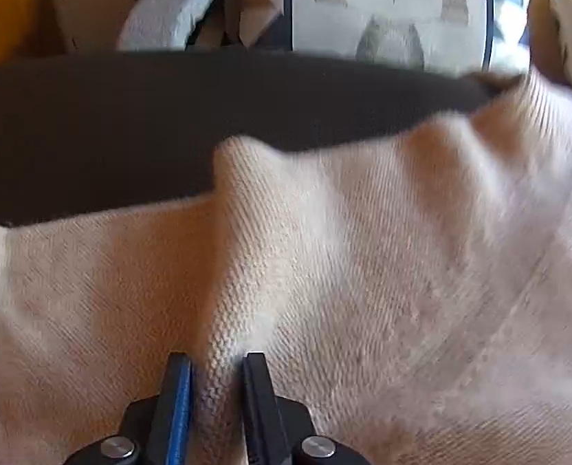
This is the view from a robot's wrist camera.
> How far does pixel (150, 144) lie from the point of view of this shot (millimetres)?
Looks like 193 millimetres.
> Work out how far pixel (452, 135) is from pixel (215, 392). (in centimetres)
They're about 14.6 centimetres apart.
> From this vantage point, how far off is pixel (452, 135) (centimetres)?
Roughly 17.8 centimetres from the viewpoint.
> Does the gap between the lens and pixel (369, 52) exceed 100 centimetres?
no
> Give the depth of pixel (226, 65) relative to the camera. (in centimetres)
Somewhere near 24.2 centimetres.
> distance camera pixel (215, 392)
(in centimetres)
The depth is 10.6 centimetres.
